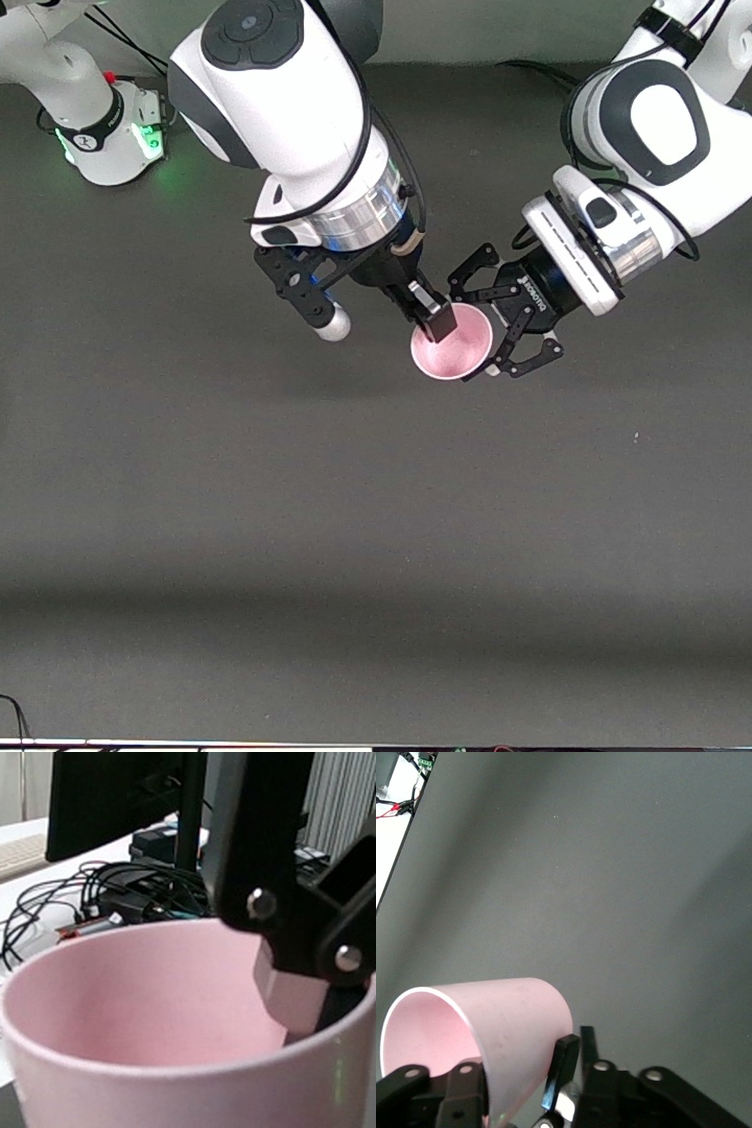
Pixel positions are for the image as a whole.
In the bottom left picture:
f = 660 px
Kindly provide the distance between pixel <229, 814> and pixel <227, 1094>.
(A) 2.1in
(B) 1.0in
A
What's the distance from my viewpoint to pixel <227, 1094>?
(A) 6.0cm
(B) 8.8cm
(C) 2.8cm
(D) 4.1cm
B
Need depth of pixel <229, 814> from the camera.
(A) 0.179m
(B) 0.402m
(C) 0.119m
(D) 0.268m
C
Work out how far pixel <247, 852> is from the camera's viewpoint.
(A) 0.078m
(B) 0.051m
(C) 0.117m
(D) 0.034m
C
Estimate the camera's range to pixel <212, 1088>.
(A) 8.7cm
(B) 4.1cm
A
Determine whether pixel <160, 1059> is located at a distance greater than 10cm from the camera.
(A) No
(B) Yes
B
